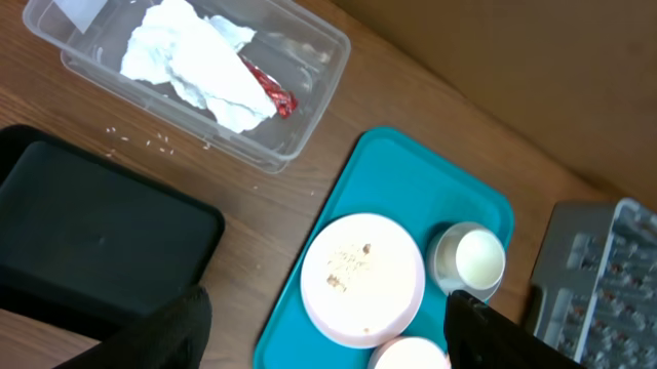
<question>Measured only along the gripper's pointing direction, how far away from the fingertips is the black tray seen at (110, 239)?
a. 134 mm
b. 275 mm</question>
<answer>b.</answer>
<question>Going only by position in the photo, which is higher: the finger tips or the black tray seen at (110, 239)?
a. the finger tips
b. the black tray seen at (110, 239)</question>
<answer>b.</answer>
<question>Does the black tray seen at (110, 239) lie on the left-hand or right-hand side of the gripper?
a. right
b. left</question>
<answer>b.</answer>
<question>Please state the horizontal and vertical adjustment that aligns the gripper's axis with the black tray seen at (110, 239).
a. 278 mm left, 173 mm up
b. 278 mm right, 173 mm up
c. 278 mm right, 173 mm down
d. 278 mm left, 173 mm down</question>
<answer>d.</answer>
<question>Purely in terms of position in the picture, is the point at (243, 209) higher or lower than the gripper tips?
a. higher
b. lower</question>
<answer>a.</answer>
